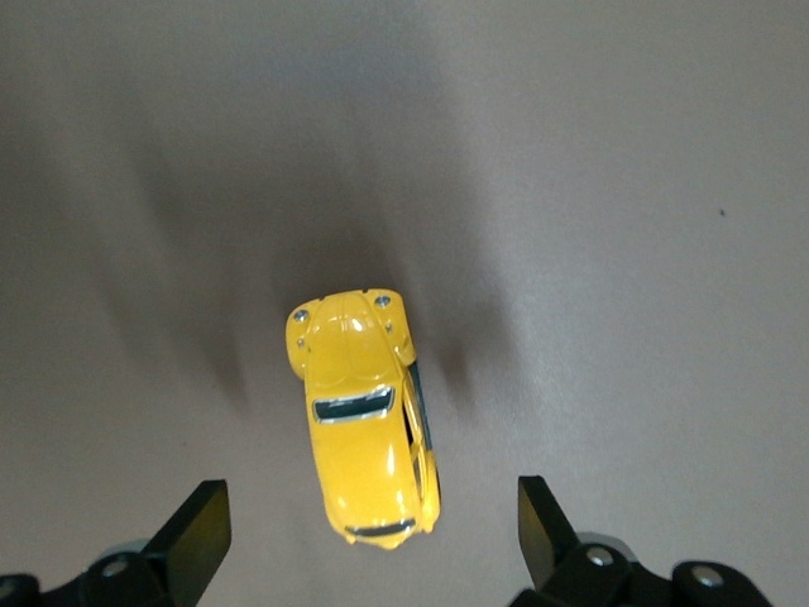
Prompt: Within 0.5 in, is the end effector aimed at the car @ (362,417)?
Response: nope

